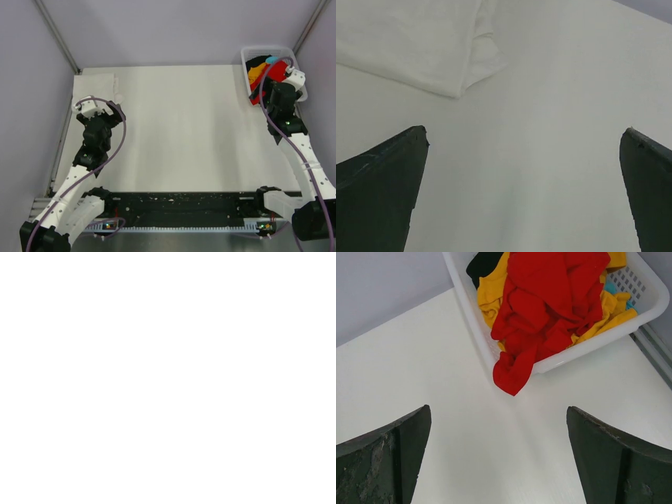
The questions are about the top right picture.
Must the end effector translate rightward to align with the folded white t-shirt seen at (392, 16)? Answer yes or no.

No.

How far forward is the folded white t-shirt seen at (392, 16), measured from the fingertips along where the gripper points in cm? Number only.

25.9

